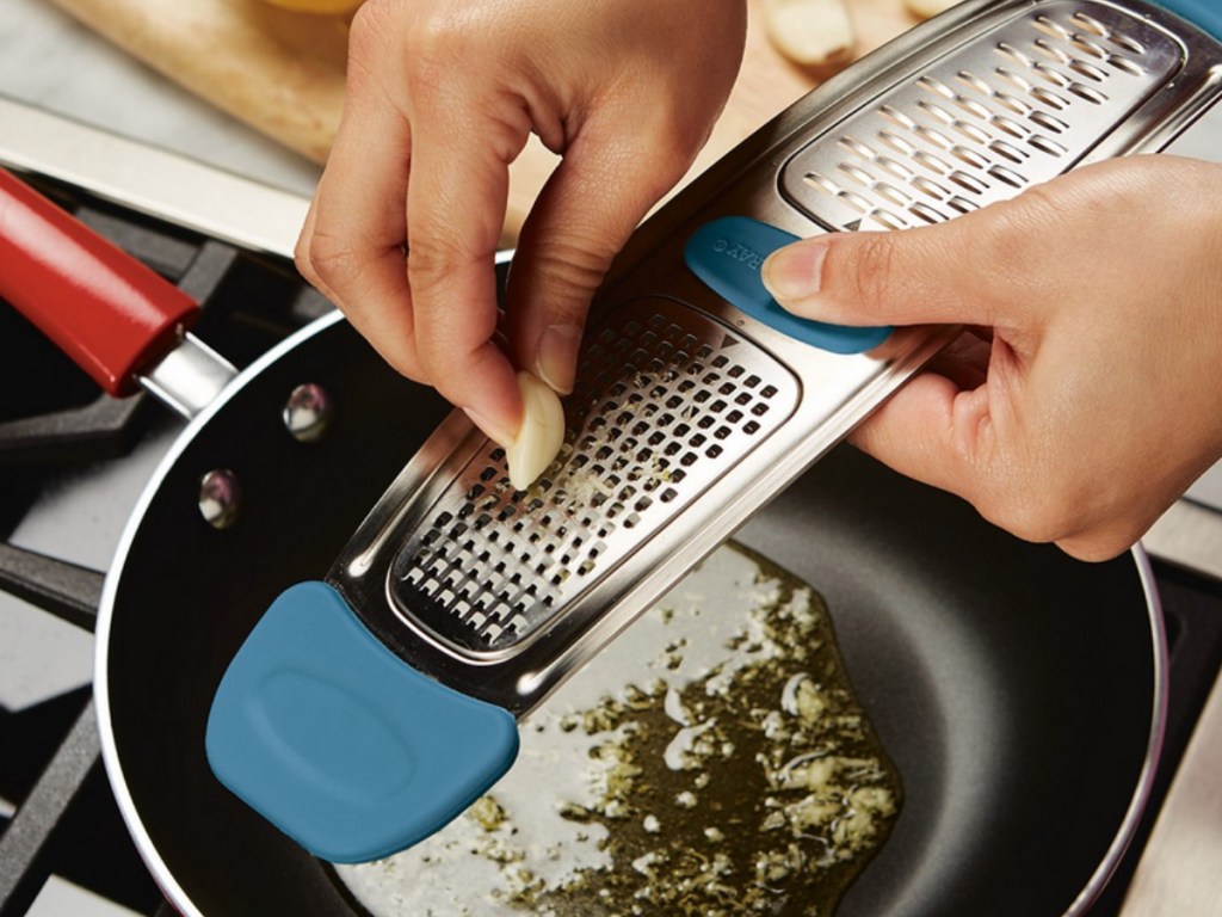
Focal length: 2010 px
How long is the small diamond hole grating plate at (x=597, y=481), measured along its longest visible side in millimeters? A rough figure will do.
88
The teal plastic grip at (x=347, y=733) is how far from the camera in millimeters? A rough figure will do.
397
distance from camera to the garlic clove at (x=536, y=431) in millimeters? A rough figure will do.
399
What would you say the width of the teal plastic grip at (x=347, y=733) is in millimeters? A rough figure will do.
56
